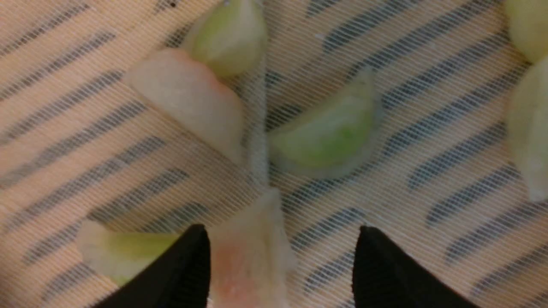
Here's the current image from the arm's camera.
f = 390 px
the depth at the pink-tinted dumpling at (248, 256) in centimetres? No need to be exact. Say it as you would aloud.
thirteen centimetres
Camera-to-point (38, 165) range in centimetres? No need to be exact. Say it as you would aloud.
fourteen centimetres
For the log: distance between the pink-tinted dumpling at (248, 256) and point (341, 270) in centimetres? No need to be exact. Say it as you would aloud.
three centimetres
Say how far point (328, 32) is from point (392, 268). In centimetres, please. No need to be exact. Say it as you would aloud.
eight centimetres
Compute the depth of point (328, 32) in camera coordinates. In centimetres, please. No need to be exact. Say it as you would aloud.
fourteen centimetres
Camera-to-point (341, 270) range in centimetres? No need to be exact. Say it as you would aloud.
thirteen centimetres
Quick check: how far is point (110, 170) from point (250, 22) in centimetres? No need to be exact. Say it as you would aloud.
seven centimetres
